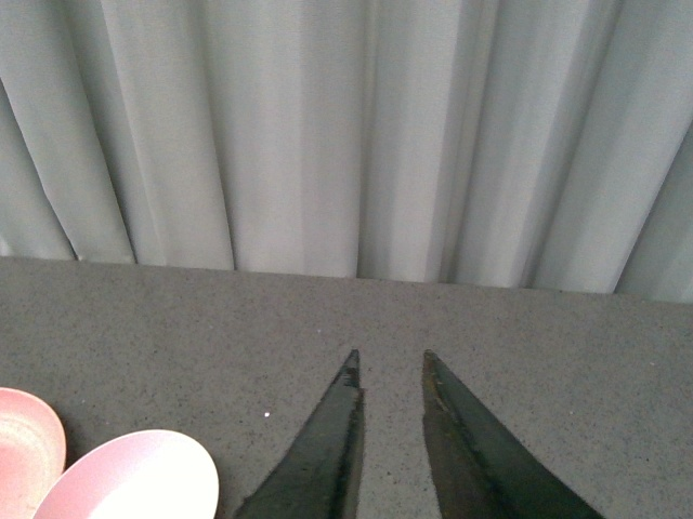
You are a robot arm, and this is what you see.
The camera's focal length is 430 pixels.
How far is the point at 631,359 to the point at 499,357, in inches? The estimated distance from the point at 499,357 to the point at 631,359 is 6.0 inches.
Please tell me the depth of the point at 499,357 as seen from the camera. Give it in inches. Along the camera's viewing axis, the point at 499,357 is 19.0 inches out.
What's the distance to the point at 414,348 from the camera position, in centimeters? From the viewpoint of this photo, the point at 414,348 is 49.2 centimeters away.
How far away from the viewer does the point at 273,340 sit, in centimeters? The camera sees the point at 273,340 at a depth of 49.8 centimeters.
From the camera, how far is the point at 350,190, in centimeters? In camera coordinates, the point at 350,190 has a depth of 54.6 centimeters.
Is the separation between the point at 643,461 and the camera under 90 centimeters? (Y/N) Y
